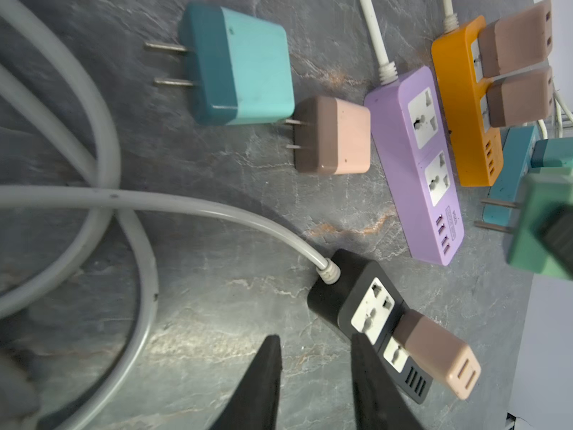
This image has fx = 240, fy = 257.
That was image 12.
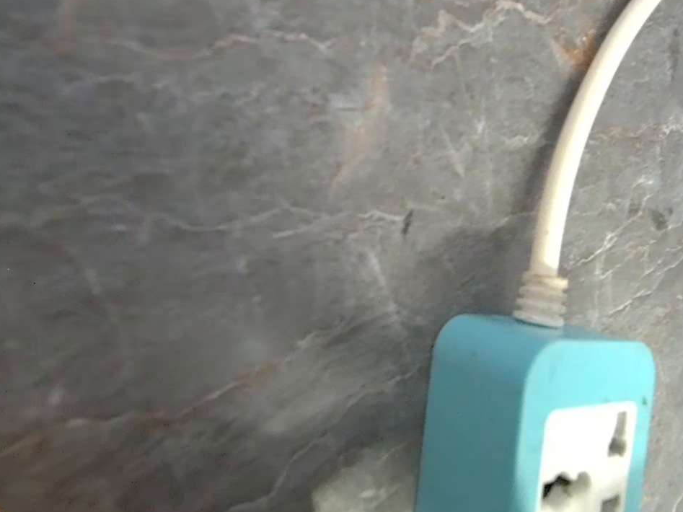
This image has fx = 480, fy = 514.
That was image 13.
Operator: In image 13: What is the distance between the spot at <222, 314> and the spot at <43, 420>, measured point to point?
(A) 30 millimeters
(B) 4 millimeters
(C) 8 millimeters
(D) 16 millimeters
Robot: A
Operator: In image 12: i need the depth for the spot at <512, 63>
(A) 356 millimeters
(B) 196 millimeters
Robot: B
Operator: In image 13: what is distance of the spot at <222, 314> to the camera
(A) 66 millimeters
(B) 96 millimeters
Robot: B
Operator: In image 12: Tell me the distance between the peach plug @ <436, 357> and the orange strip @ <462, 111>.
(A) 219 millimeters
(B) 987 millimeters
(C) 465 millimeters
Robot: A
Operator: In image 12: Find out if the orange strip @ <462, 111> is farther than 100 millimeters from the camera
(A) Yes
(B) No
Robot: A
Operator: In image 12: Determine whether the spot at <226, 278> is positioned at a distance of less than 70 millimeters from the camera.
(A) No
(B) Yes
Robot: A
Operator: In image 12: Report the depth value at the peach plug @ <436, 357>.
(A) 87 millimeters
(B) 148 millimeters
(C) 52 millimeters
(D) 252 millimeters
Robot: B
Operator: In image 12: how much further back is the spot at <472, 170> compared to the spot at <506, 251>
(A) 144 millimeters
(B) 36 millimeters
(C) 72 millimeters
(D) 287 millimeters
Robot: A
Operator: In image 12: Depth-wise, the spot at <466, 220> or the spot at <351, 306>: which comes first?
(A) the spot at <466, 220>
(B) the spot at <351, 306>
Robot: B
